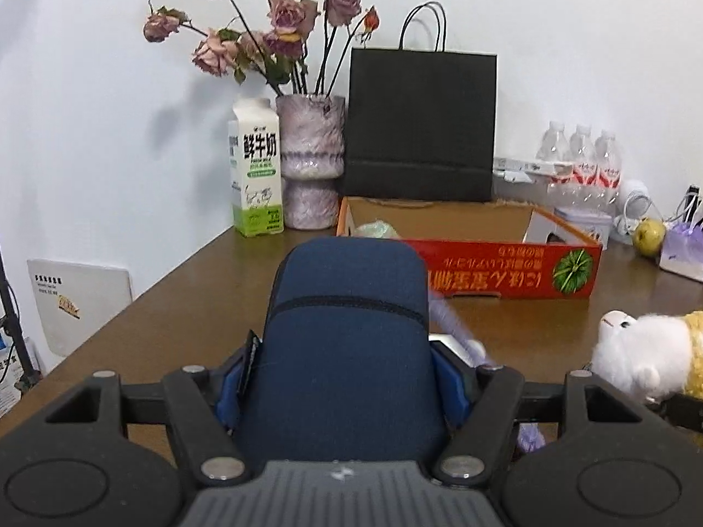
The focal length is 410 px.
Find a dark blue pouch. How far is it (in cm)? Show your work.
Position in the image: (346, 331)
Edges: (255, 356), (430, 345)
Size in the image = sqrt((430 - 255)**2 + (356 - 345)**2) = 175 px
True size ~ 5.7 cm
Distance from the camera = focal length * true size / size in the image = 410 * 5.7 / 175 = 13.4 cm
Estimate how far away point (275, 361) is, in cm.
12.3
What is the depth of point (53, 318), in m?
1.030
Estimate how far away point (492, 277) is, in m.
0.447
